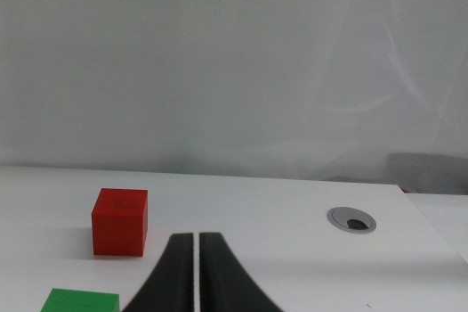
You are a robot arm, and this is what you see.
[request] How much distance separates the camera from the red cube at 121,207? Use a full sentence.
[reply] The red cube at 121,207 lies at roughly 0.401 m from the camera.
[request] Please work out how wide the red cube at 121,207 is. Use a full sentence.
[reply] A gripper closing on the red cube at 121,207 needs an opening of about 0.055 m.
